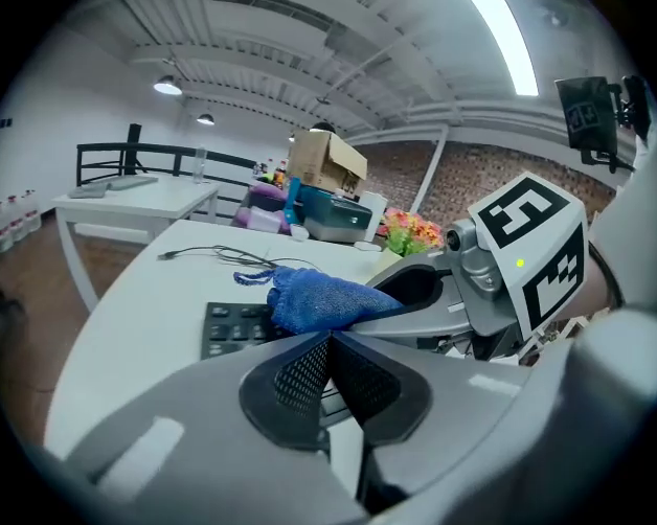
Prompt: Camera-to-point x=414, y=124 range? Report lengths in meters.
Response: ~2.04 m

Prompt: Depth reading at point x=256, y=316? Report lengths in meters.
Response: ~0.15 m

Prompt: How far off is point x=331, y=247 from whoever took this picture? Report lengths in meters.
Response: ~0.48 m

